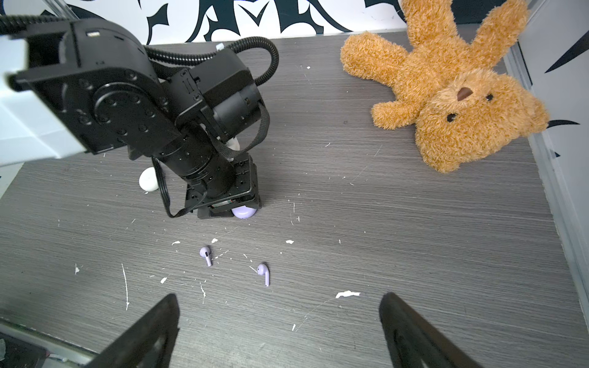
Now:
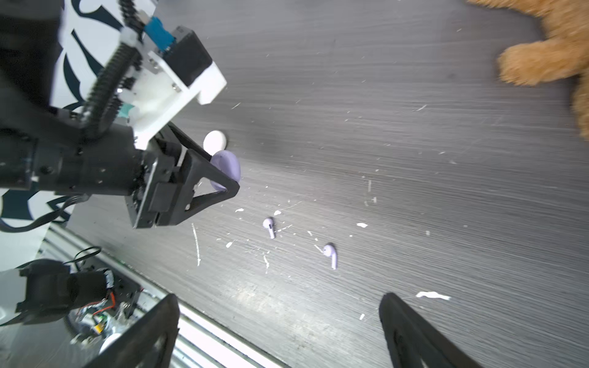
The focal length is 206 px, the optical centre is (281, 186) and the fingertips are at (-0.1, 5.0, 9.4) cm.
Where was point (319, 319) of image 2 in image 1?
[255, 339]
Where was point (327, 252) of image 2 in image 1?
[261, 271]
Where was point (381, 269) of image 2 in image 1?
[307, 278]
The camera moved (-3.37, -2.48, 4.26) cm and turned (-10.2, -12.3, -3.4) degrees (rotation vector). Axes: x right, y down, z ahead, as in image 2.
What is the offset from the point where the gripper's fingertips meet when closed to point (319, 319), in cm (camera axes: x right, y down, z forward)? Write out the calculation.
In image 1: (255, 339)
Lens distortion: small
With the camera's turn undone = (255, 339) rotated by (10.2, 12.3, 3.4) degrees = (293, 287)
Shift in y = 287 - 319 = -32 px
Pixels from centre = 287 - 186 = 101 px
Depth = (focal length × move down - pixels from centre × move ahead) / shift = (206 × (-2.48) - 101 × 4.26) / (-32) = (-510.88 - 430.26) / (-32) = -941.14 / (-32) = 29.4 cm
Right of the camera ≈ 5.4 cm
Down from the camera ≈ 17.7 cm
From the fingertips = (right, down, depth) - fingertips = (5.4, 17.7, 29.4) - (-0.1, 5.0, 9.4) = (5.5, 12.7, 20.0) cm
Would closing now pinch that exact spot? no
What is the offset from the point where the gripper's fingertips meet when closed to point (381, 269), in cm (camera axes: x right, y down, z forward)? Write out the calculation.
In image 1: (307, 278)
Lens distortion: small
With the camera's turn undone = (307, 278) rotated by (10.2, 12.3, 3.4) degrees = (346, 243)
Shift in x = 346 - 381 = -35 px
Pixels from centre = 346 - 281 = 65 px
Depth = (focal length × move right - pixels from centre × move ahead) / shift = (206 × (-3.37) - 65 × 4.26) / (-35) = (-694.22 - 276.9) / (-35) = -971.12 / (-35) = 27.7 cm
Right of the camera ≈ 13.5 cm
Down from the camera ≈ 10.4 cm
From the fingertips = (right, down, depth) - fingertips = (13.5, 10.4, 27.7) - (-0.1, 5.0, 9.4) = (13.6, 5.4, 18.3) cm
Would closing now pinch that exact spot? no
